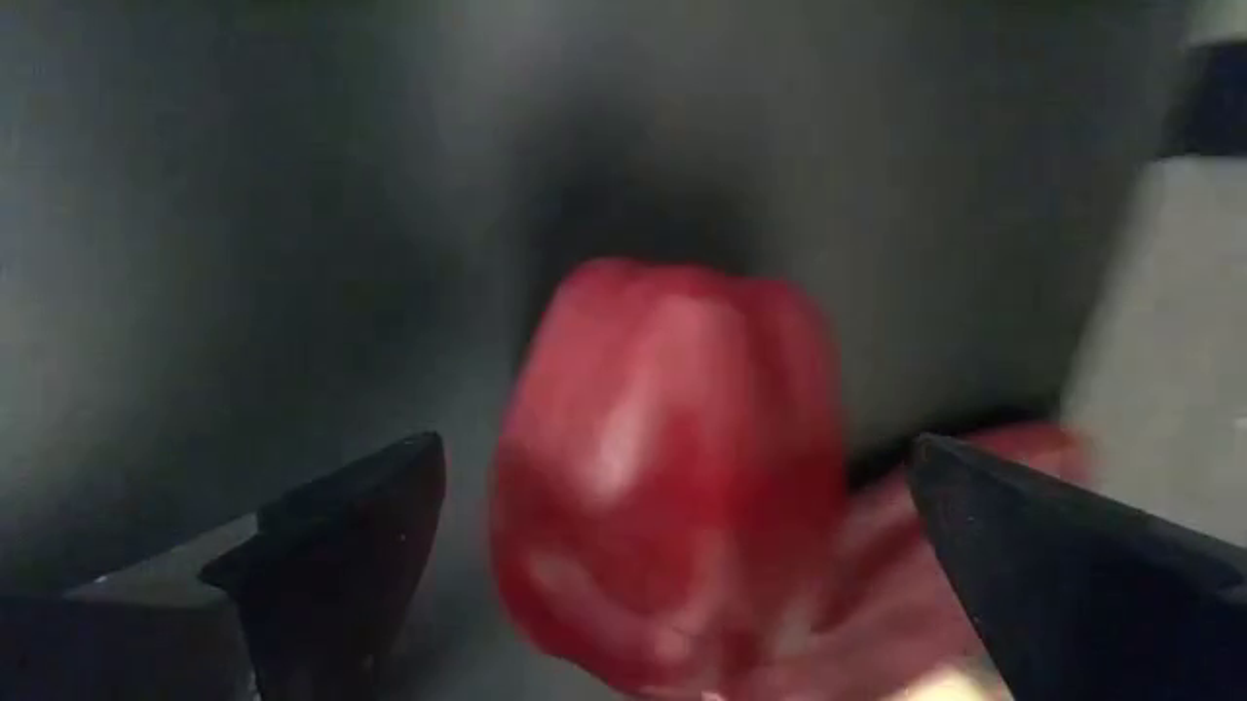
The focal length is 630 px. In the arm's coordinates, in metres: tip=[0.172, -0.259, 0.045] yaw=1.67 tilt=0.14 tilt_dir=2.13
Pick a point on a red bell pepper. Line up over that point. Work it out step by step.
Red bell pepper: pixel (663, 468)
Going straight down, the gripper lands at: (686, 466)
Offset right in the picture ~ -0.004 m
Offset up in the picture ~ 0.000 m
Picture right, in the arm's axes = (cos(yaw), sin(yaw)) = (cos(1.67), sin(1.67)) = (-0.099, 0.995)
Picture up, in the arm's axes = (-sin(yaw), cos(yaw)) = (-0.995, -0.099)
Move = offset right * picture right + offset up * picture up = -0.004 * (-0.099, 0.995) + 0.000 * (-0.995, -0.099) = (0.000, -0.004) m
New position = tip + move = (0.172, -0.259) + (0.000, -0.004) = (0.172, -0.263) m
Distance to move = sqrt(0.000**2 + (-0.004)**2) = 0.004 m
Already lined up (within 0.02 m)? 0.004 < 0.02, so yes
